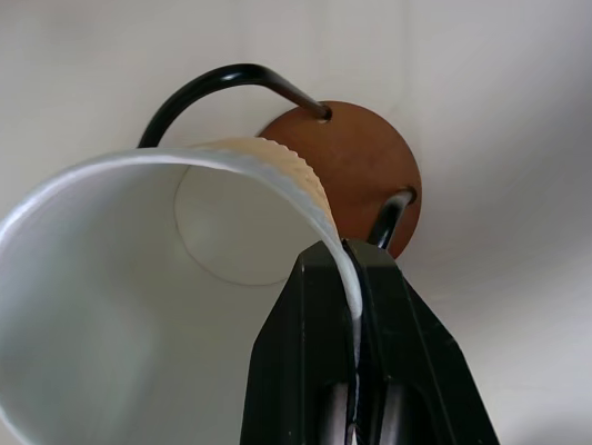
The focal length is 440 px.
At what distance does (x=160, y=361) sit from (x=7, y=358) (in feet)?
0.140

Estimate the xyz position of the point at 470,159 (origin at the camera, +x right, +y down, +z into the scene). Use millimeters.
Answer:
(93, -33, 234)

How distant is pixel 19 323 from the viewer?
0.239 feet

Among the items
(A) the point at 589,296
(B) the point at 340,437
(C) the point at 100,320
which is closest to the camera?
(B) the point at 340,437

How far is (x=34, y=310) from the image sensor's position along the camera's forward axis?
0.250 feet

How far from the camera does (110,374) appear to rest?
0.094 metres

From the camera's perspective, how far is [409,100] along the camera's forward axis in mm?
238

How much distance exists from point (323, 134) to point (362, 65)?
0.043m

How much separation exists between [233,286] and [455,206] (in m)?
0.141

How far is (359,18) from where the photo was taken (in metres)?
0.238

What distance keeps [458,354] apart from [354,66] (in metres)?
0.207

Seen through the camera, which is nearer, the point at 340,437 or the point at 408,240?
the point at 340,437

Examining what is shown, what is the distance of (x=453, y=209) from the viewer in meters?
0.240

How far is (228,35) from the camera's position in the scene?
0.255m

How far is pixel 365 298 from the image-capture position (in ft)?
0.229

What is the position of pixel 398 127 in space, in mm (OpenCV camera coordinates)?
(56, -52, 241)

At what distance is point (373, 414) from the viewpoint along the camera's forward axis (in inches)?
2.47

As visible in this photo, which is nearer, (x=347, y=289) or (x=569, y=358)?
(x=347, y=289)

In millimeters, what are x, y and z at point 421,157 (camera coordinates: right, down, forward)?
(68, -35, 240)

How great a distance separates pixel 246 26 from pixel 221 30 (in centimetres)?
1.5

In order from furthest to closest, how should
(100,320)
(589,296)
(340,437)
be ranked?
(589,296)
(100,320)
(340,437)

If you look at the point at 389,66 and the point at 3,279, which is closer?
the point at 3,279

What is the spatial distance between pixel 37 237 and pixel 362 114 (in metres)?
0.197
